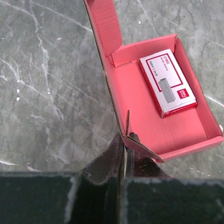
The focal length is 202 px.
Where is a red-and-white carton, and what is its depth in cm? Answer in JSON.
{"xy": [167, 83], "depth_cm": 21.2}
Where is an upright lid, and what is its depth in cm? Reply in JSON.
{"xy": [103, 24], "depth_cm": 18.0}
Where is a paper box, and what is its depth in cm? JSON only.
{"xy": [140, 117], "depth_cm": 21.5}
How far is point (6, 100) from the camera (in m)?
0.229
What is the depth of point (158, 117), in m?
0.214
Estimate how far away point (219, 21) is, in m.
0.269
